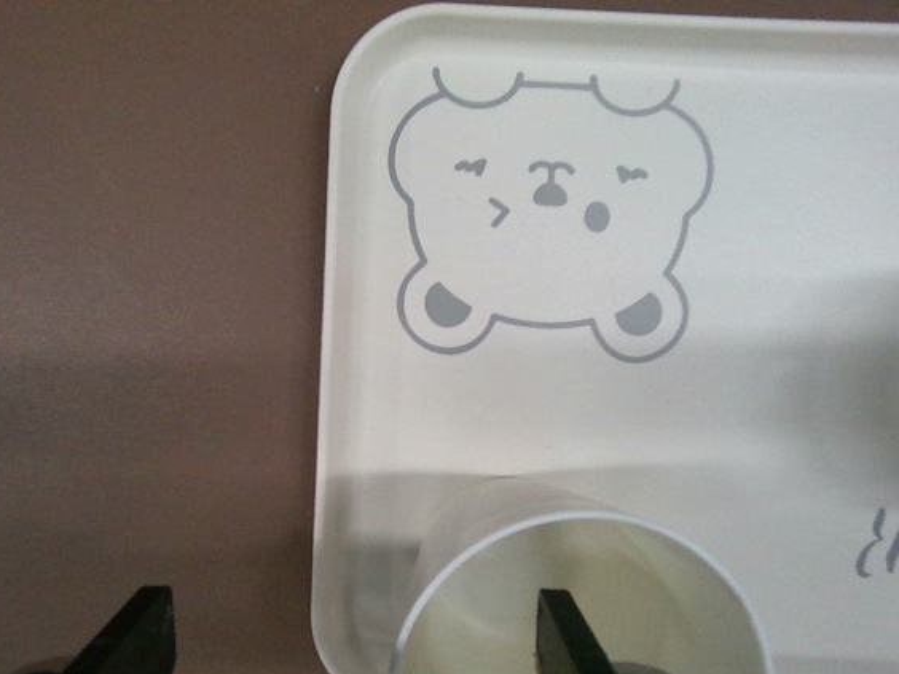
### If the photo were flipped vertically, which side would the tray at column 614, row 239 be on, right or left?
right

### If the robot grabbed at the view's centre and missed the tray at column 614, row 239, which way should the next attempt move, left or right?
right

